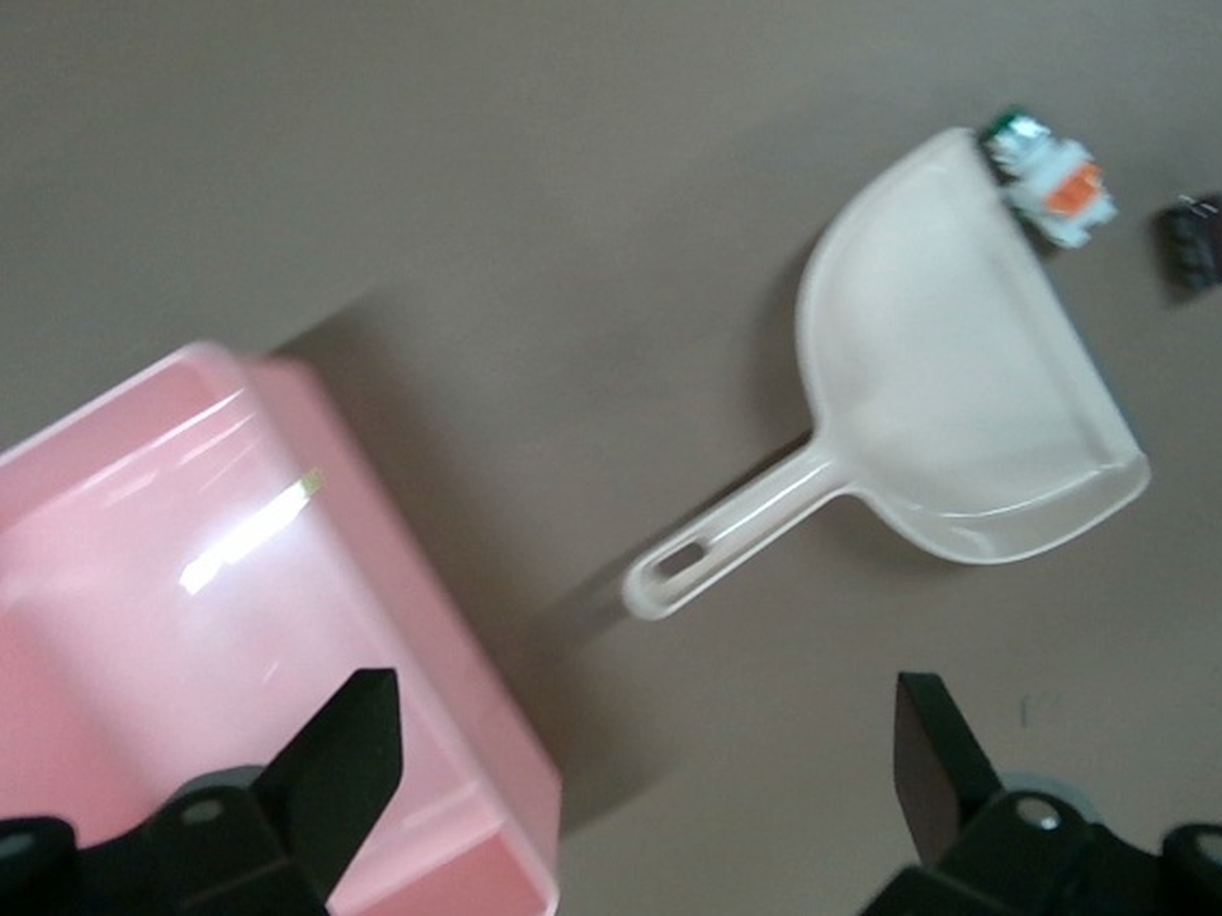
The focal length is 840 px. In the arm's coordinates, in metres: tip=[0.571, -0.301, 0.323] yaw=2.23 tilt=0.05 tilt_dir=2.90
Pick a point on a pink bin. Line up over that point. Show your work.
Pink bin: pixel (209, 558)
Going straight down, the gripper lands at: (662, 480)
Offset right in the image ≈ -0.261 m
Offset up in the image ≈ -0.040 m
Image right, in the arm's axes = (cos(yaw), sin(yaw)) = (cos(2.23), sin(2.23)) = (-0.612, 0.790)
Image up, in the arm's axes = (-sin(yaw), cos(yaw)) = (-0.790, -0.612)
Move = offset right × image right + offset up × image up = -0.261 × (-0.612, 0.790) + (-0.040) × (-0.790, -0.612) = (0.191, -0.182) m
Goal = tip + move = (0.571, -0.301) + (0.191, -0.182) = (0.762, -0.483) m
Distance to move = √(0.191² + (-0.182)²) = 0.264 m
Lined up before moving (within 0.02 m)? 0.264 ≥ 0.02, so no
